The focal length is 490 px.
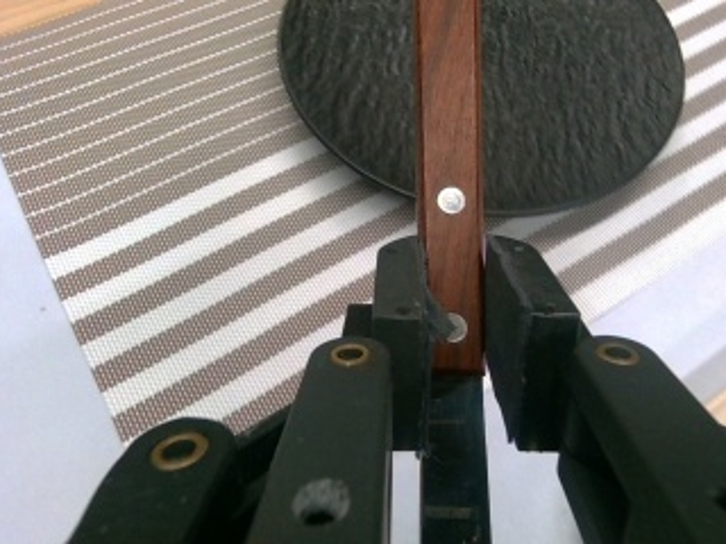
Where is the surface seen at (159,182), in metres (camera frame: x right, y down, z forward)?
(-0.096, -0.043, 0.243)

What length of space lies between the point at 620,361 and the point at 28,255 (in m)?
0.24

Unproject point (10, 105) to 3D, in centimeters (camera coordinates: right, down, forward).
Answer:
(-17.6, -8.4, 26.2)

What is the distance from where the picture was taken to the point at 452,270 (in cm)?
9.7

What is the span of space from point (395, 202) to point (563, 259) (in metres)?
0.08

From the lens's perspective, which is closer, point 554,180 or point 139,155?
point 554,180

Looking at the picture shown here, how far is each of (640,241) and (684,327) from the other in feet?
0.15

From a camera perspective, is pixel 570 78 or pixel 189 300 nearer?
pixel 189 300

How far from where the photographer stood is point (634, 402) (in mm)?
60

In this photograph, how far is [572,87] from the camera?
249mm

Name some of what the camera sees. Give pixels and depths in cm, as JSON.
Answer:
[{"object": "wooden handle", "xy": [450, 137], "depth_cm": 9.9}, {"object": "black plate", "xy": [559, 103], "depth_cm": 24.6}]

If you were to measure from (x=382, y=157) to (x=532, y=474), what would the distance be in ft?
0.49

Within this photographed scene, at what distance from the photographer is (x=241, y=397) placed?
20.2 centimetres

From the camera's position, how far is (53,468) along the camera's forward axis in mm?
195

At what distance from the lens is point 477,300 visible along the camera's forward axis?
0.315 ft

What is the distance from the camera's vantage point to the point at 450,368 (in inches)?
3.66

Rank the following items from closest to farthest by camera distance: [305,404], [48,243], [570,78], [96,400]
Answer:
[305,404] → [96,400] → [48,243] → [570,78]

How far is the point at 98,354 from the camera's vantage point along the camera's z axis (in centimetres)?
21.1
